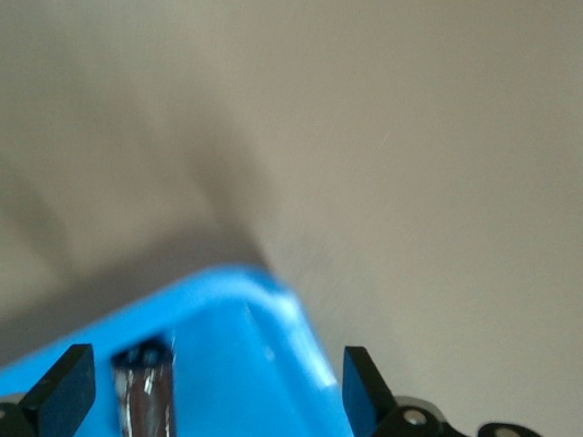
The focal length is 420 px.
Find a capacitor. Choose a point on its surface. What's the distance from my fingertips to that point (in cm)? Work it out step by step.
Where the fingertips would meet: at (218, 369), depth ≈ 16.4 cm
Capacitor: at (147, 407), depth ≈ 19.0 cm
Ahead = object depth − fingertip depth = 19.0 − 16.4 = 2.6 cm
Right of the fingertips ≈ -3.4 cm
Down from the fingertips ≈ 2.7 cm
Straight-line distance = √(ahead² + right² + down²) = √(2.6² + (-3.4)² + 2.7²) = 5.1 cm
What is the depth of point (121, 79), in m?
0.185
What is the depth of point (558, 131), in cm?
22.5
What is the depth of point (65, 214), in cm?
19.3
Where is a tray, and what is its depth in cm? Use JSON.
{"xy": [243, 380], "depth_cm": 22.3}
